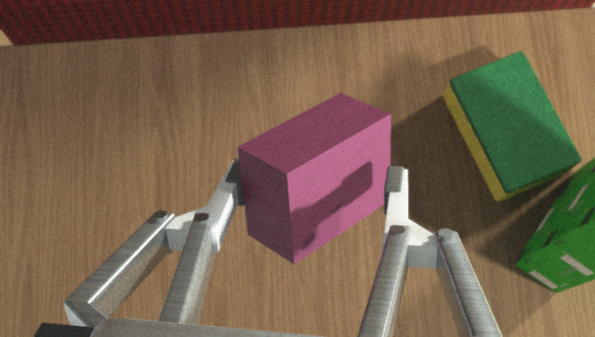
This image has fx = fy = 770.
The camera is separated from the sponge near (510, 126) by 60.6 centimetres.
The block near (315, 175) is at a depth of 26.9 centimetres.
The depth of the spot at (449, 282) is 23.3 centimetres.
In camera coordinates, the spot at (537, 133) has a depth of 60.5 centimetres.
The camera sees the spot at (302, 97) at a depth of 65.0 centimetres.
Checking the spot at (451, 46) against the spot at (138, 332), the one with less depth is the spot at (138, 332).
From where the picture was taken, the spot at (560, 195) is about 61.6 centimetres away.
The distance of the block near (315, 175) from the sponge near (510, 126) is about 37.5 centimetres.
